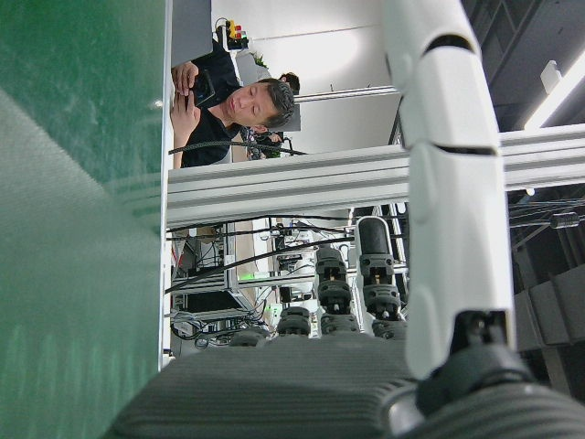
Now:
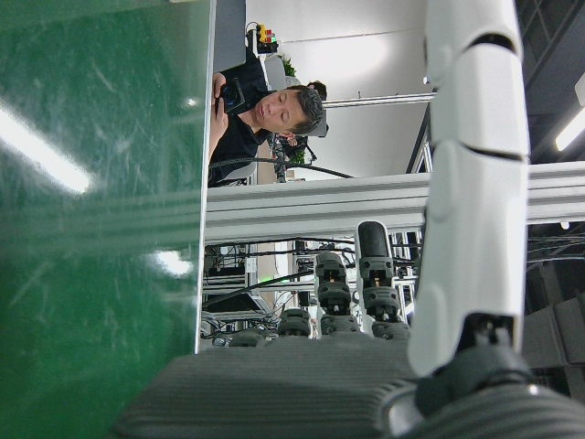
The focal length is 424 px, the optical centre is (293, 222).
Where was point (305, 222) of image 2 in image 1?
[280, 198]
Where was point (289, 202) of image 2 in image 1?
[262, 179]
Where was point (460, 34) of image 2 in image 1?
moved
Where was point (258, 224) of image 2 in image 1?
[231, 202]
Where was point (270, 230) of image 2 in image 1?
[244, 208]
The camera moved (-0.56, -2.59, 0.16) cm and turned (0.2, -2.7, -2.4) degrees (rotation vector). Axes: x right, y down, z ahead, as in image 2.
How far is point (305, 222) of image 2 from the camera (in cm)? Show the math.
Match in image 1: (280, 198)
Lens distortion: small
Corrected for the turn = (280, 198) rotated by (-0.2, 2.7, 2.4) degrees = (301, 199)
Parallax in y = 199 - 222 = -23 px
Pixels from centre = 199 - 222 = -23 px
Depth = (focal length · move down - pixels from centre · move ahead) / parallax = (424 · (-2.59) - (-23) · 0.16) / (-23) = (-1098.16 - (-3.68)) / (-23) = -1094.48 / (-23) = 47.6 cm
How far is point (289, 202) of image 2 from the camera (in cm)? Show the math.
Match in image 1: (262, 179)
Lens distortion: small
Corrected for the turn = (262, 179) rotated by (-0.2, 2.7, 2.4) degrees = (284, 180)
Parallax in y = 180 - 202 = -22 px
Pixels from centre = 180 - 222 = -42 px
Depth = (focal length · move down - pixels from centre · move ahead) / parallax = (424 · (-2.59) - (-42) · 0.16) / (-22) = (-1098.16 - (-6.72)) / (-22) = -1091.44 / (-22) = 49.6 cm
